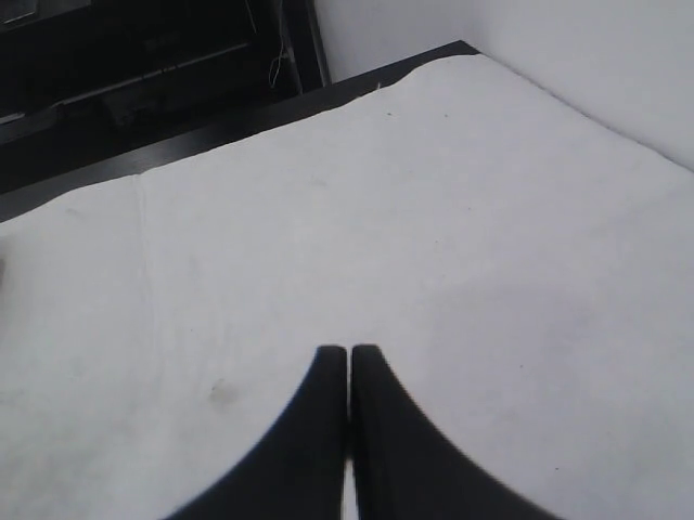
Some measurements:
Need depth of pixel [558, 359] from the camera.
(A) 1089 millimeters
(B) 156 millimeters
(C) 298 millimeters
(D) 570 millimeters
(C) 298 millimeters
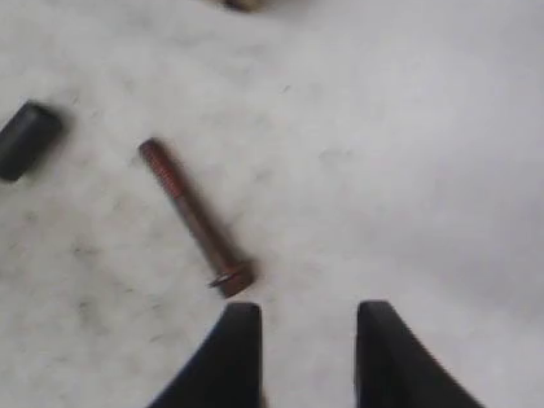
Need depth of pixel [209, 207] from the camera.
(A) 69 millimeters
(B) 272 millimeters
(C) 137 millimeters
(B) 272 millimeters
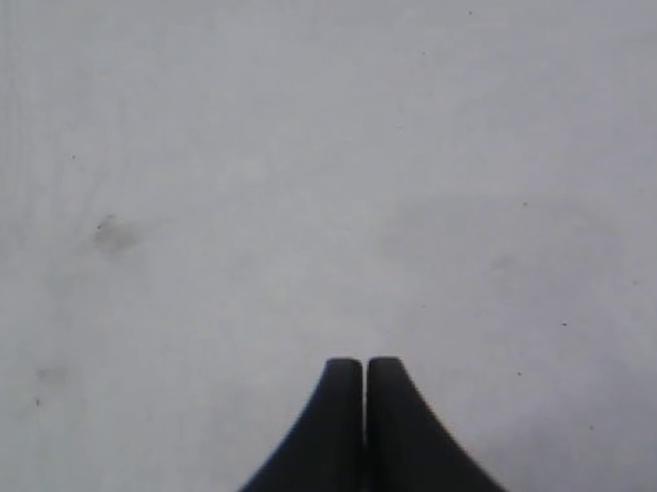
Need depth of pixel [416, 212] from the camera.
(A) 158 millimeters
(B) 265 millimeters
(B) 265 millimeters
